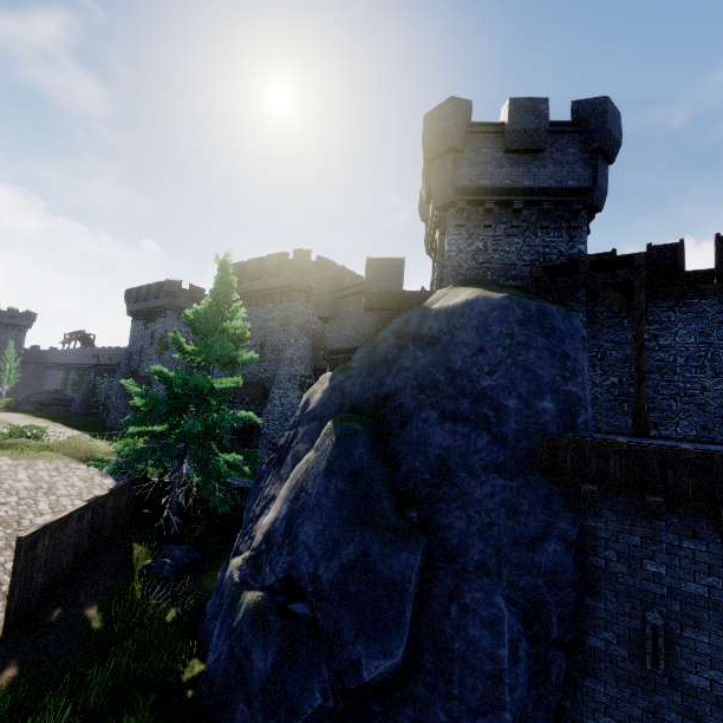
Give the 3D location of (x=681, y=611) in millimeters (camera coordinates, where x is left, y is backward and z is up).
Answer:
(-5675, -6764, -4431)

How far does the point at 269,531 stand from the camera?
359 inches

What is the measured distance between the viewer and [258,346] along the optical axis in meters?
32.0

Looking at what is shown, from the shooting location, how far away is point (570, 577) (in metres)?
7.51

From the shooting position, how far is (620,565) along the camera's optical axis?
7.33 m

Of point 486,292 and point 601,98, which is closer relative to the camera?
point 486,292

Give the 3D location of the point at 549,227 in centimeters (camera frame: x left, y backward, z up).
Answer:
(-682, -1358, 486)

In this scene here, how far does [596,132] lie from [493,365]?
32.6ft

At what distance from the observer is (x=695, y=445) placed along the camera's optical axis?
8.62m

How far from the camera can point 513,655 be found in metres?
7.05

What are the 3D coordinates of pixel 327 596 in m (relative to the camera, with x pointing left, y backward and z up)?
(0.67, -7.62, -4.67)

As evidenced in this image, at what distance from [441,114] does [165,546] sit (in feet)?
58.1

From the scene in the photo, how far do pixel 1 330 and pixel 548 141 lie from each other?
9008cm

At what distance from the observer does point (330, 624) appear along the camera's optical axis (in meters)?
7.40

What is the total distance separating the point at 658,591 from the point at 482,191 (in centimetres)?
1229

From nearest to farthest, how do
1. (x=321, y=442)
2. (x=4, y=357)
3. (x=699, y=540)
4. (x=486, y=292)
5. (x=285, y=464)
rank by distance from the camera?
(x=699, y=540) < (x=321, y=442) < (x=486, y=292) < (x=285, y=464) < (x=4, y=357)

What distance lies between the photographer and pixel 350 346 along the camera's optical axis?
1473 centimetres

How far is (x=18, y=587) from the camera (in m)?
8.10

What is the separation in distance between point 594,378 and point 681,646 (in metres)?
8.92

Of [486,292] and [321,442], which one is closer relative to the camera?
[321,442]

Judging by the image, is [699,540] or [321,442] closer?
[699,540]

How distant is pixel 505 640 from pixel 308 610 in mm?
3764

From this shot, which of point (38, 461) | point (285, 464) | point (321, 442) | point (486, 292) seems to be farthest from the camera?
point (38, 461)
